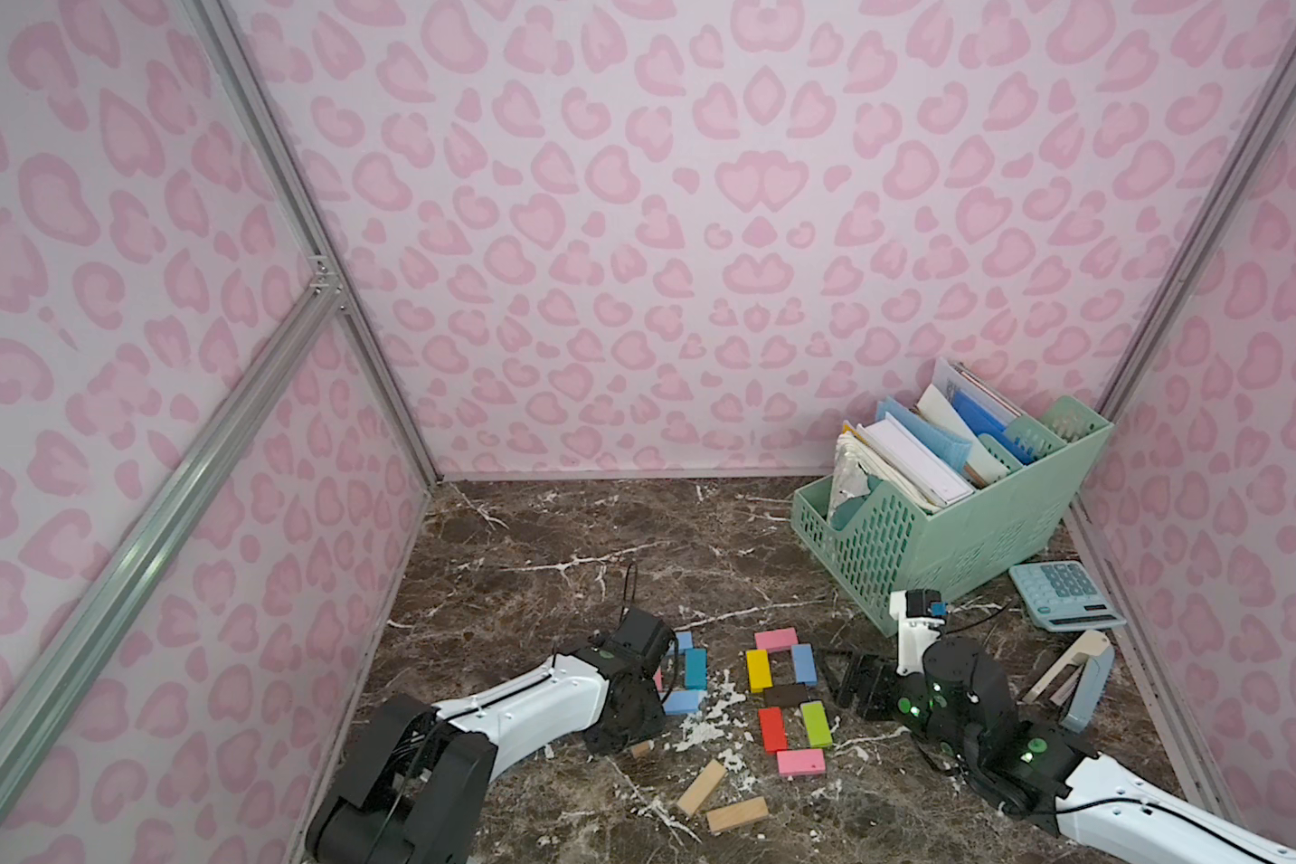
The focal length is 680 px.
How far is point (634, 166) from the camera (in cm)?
88.4
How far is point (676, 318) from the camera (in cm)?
104.7
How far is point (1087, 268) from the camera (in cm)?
98.0
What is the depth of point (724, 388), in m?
1.15
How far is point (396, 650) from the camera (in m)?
1.02
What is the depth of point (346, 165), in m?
0.86
